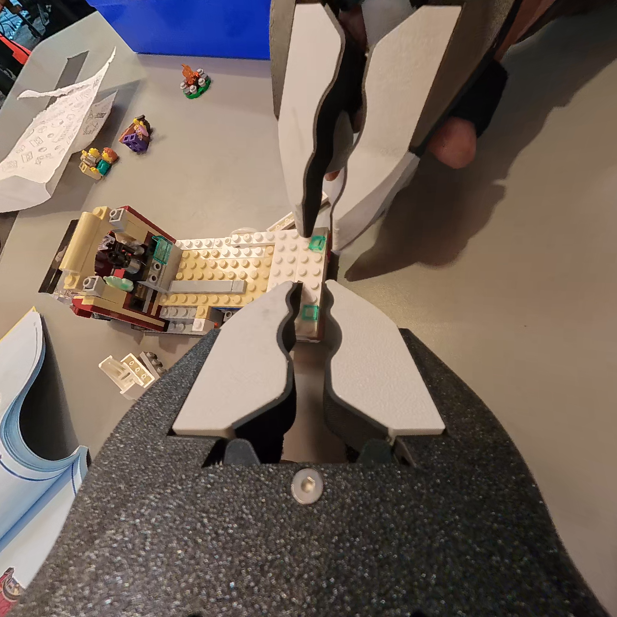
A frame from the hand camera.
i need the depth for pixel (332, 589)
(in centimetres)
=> 3.9 centimetres.
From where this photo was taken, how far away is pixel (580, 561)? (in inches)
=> 3.9 inches.
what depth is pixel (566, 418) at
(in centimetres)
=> 11.3 centimetres.
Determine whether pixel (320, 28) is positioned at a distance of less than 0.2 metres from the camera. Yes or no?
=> Yes.
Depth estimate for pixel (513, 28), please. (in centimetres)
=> 10.2 centimetres.
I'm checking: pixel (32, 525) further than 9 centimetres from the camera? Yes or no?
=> Yes.
